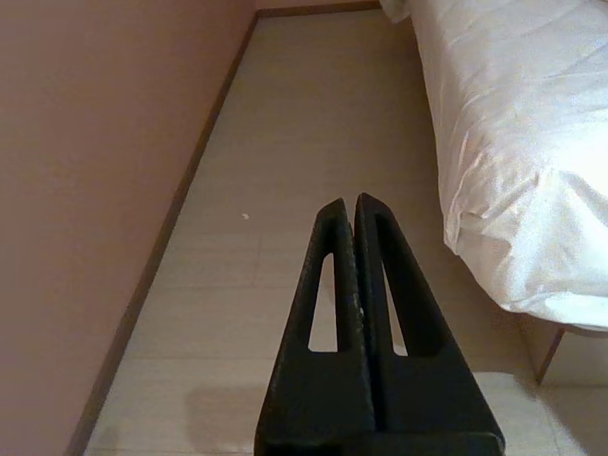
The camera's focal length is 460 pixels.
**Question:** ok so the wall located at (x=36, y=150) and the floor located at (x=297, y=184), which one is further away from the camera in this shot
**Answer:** the floor

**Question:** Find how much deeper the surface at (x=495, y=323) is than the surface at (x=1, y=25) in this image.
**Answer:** 25 cm

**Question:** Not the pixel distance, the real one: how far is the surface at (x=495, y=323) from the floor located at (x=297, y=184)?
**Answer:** 64 cm

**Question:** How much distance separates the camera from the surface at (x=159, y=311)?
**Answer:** 105 cm

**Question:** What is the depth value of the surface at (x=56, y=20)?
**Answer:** 80 cm

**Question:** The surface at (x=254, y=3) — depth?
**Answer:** 217 cm

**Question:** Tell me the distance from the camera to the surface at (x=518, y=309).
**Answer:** 63 cm

